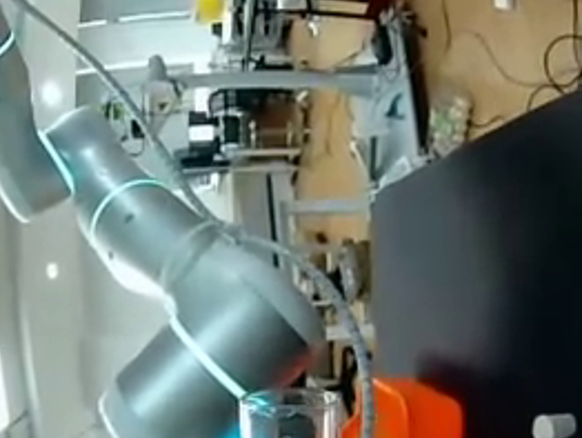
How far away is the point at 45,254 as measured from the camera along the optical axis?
3885 mm

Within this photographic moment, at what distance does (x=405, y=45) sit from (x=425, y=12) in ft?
0.639

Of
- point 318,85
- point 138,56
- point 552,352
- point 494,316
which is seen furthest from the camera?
point 138,56

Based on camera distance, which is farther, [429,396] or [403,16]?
[403,16]

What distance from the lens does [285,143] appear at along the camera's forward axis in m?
4.792

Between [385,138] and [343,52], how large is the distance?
4.076 ft

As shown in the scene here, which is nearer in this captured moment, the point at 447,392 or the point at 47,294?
the point at 447,392

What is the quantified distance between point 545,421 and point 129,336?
5.084 m

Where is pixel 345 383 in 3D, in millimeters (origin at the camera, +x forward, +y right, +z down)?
(3037, 383, 1096)

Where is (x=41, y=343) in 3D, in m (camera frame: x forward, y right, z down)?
(3.535, -2.139, 1.006)

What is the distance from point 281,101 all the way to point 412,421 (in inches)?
179.81

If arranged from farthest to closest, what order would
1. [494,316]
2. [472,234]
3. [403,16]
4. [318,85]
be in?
[318,85] → [403,16] → [472,234] → [494,316]

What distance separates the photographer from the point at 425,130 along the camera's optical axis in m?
2.041

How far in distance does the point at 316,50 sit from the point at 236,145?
136.9 cm

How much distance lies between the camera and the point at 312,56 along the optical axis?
408.1 centimetres

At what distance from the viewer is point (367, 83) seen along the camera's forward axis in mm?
2376

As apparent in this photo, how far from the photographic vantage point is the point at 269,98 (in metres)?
4.704

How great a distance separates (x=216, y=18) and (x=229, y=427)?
4707mm

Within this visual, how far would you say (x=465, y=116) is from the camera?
170.5 cm

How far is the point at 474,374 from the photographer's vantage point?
0.391 m

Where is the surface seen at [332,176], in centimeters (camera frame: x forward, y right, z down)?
(371.9, 32.5, -33.7)

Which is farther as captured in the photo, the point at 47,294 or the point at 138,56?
the point at 138,56

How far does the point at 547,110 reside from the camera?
0.293 metres
